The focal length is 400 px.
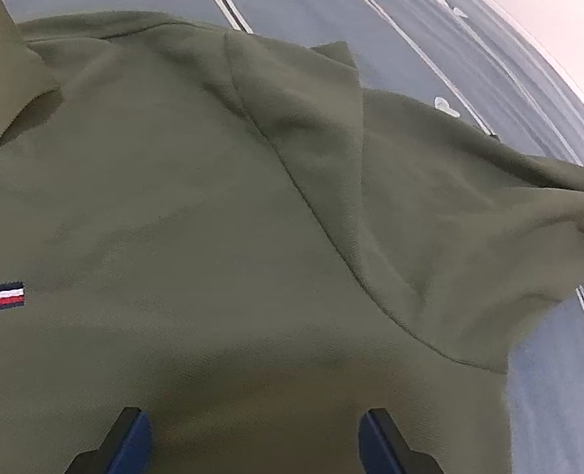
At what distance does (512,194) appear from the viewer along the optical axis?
0.218 metres

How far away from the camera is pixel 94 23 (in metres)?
0.199

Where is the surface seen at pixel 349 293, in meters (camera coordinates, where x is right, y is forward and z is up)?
(0.023, 0.157, -0.022)

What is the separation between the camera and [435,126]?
0.732ft

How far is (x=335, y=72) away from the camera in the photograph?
20.5 cm

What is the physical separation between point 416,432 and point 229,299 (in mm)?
86

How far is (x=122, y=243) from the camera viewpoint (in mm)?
138

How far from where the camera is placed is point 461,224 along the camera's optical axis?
0.623 feet

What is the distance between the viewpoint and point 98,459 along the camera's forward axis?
74 millimetres

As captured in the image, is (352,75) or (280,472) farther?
(352,75)

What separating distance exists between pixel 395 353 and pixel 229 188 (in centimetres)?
9.4

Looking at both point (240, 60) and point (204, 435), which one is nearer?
point (204, 435)

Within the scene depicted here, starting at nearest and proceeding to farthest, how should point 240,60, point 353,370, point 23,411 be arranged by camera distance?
1. point 23,411
2. point 353,370
3. point 240,60

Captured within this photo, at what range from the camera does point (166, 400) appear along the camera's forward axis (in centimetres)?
11.7

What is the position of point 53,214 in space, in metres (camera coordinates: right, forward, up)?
(-0.092, 0.137, 0.012)

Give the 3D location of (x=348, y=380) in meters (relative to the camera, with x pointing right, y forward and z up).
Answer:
(0.021, 0.137, -0.051)

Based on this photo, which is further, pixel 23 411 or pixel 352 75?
pixel 352 75

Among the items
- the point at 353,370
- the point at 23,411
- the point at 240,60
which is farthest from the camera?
the point at 240,60

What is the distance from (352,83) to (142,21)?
0.126 meters

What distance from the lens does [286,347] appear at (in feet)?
0.446

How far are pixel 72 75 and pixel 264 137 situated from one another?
4.23 inches

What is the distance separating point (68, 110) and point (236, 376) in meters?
0.145

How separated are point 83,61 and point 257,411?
0.194 metres
